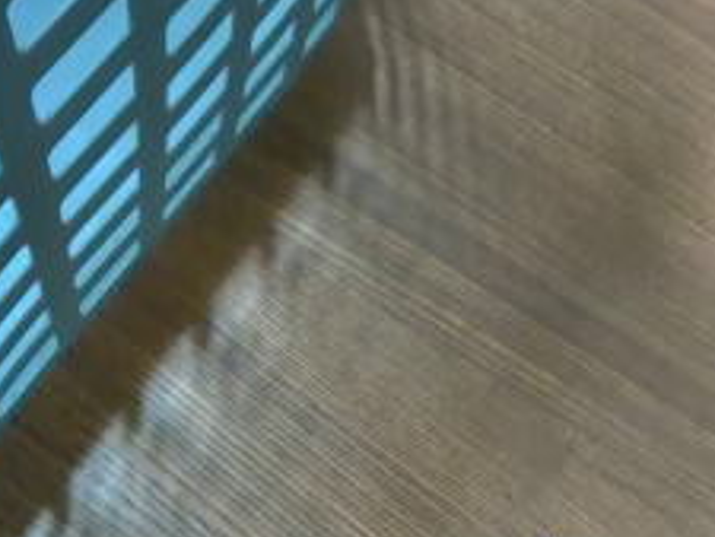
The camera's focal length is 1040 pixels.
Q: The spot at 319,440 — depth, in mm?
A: 336 mm
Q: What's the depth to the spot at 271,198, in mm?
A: 372 mm
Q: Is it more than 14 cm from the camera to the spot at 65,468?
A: yep
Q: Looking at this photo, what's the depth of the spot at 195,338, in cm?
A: 34.7 cm
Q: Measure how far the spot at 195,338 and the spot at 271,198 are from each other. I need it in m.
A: 0.059 m
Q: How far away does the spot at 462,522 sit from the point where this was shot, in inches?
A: 12.9 in
